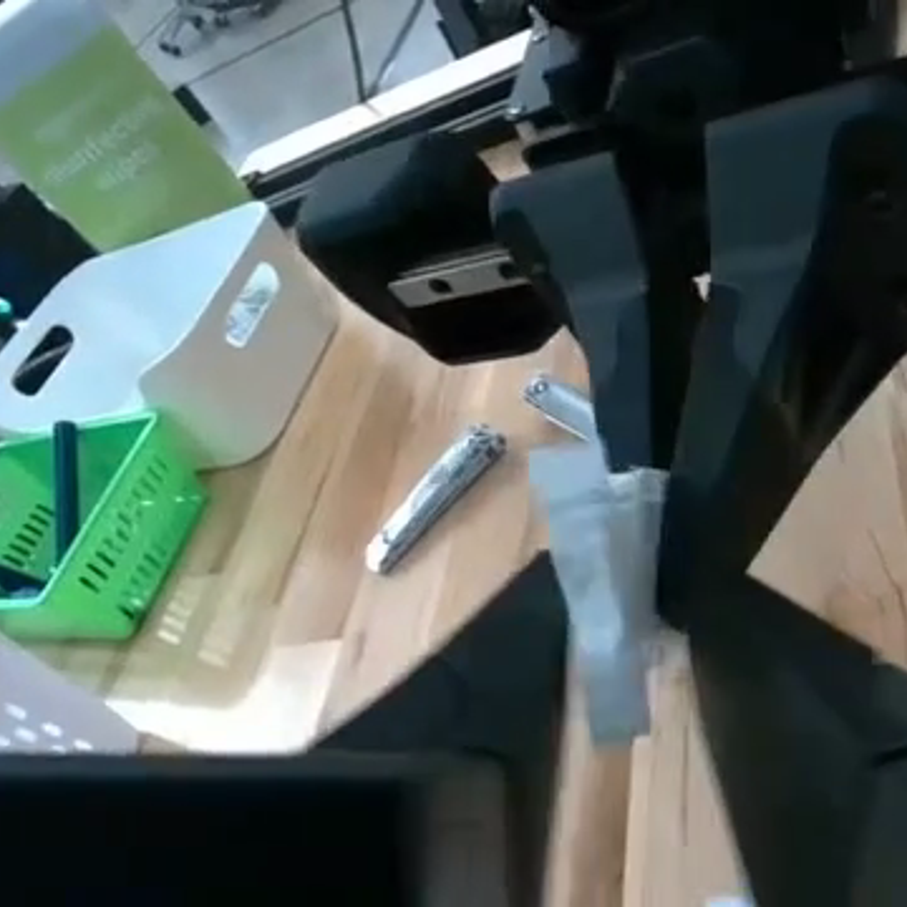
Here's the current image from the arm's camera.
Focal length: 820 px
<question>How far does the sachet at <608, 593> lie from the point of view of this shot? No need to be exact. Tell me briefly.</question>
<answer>Approximately 10 cm.</answer>
